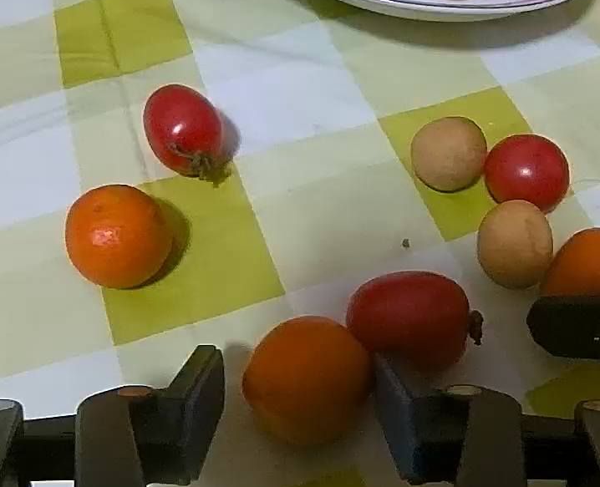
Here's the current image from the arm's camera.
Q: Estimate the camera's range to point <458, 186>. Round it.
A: 21 cm
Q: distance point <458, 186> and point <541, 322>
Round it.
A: 6 cm
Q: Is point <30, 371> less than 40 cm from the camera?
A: yes
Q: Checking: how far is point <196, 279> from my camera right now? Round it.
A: 20 cm
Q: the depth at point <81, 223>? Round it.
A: 18 cm
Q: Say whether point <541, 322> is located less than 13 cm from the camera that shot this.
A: no
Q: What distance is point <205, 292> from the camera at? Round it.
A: 19 cm
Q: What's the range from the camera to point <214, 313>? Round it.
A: 19 cm
